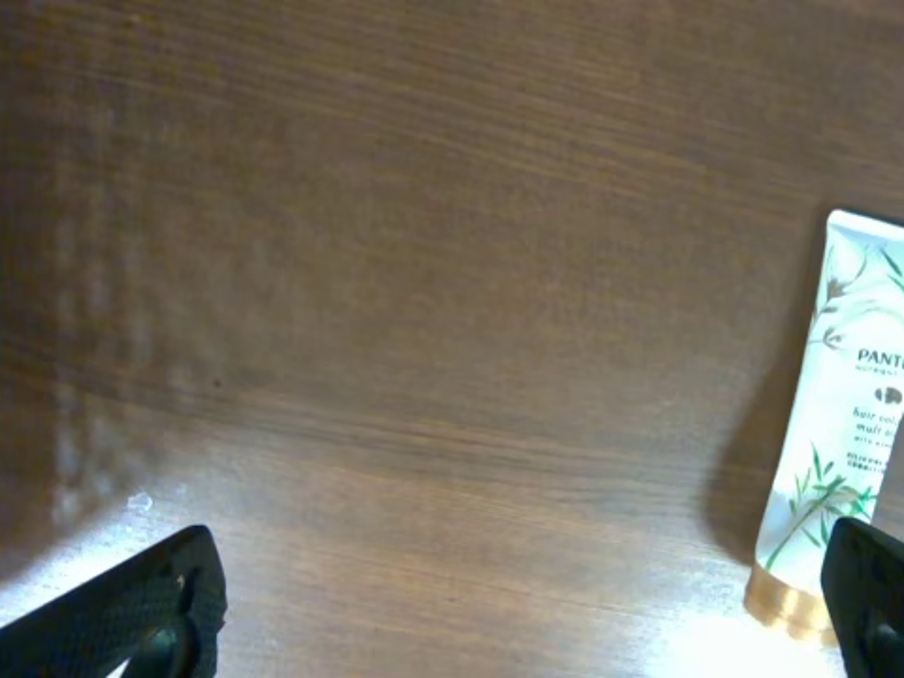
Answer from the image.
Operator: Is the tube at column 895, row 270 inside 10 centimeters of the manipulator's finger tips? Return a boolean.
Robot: False
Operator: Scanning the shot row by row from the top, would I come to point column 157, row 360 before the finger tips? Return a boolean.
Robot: True
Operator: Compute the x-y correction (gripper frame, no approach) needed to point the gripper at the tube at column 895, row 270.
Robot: Right: 18.0 centimeters and down: 2.8 centimeters
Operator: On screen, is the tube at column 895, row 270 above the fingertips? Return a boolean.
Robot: True
